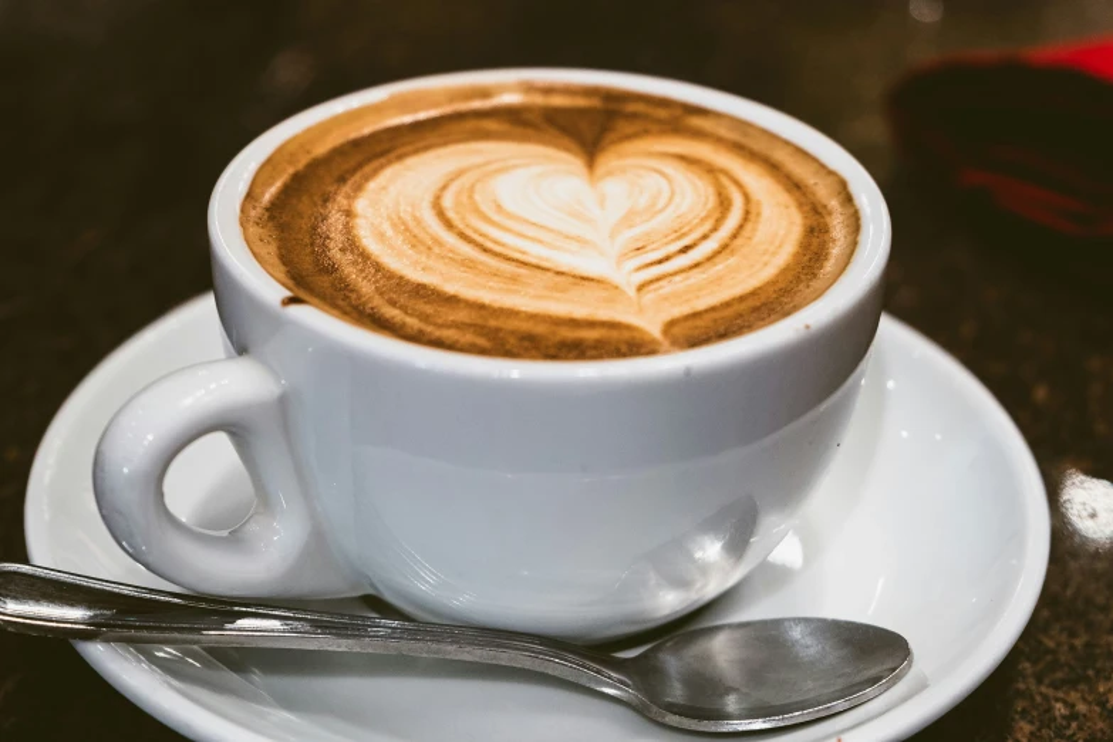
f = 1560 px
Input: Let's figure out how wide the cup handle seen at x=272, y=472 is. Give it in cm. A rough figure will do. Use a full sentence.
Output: The estimated width of the cup handle seen at x=272, y=472 is 3 cm.
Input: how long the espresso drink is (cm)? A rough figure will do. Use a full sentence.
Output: The longest side of the espresso drink is approximately 10 cm.
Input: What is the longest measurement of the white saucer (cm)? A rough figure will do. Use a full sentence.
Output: The object referred to as the white saucer is roughly 16 cm long.
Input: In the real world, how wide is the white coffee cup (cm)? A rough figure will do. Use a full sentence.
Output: The true width of the white coffee cup is 11 cm.
